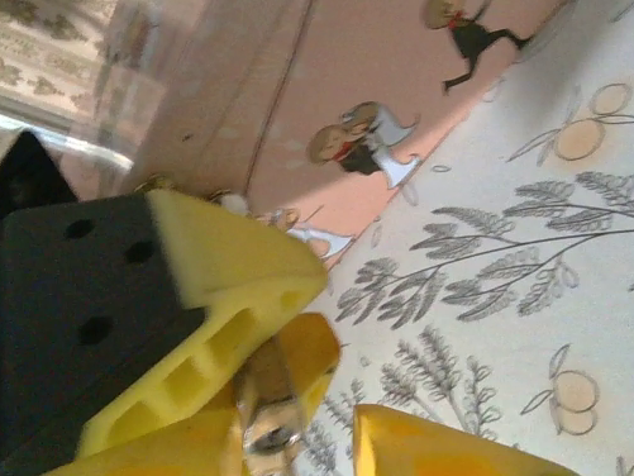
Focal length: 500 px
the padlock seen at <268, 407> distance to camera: 3.7 inches.
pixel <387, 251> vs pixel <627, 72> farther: Pixel <387, 251>.
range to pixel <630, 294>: 4.2 inches.
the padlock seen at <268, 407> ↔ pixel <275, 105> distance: 3.1 inches.
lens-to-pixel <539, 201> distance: 5.1 inches.
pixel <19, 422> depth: 2.8 inches.
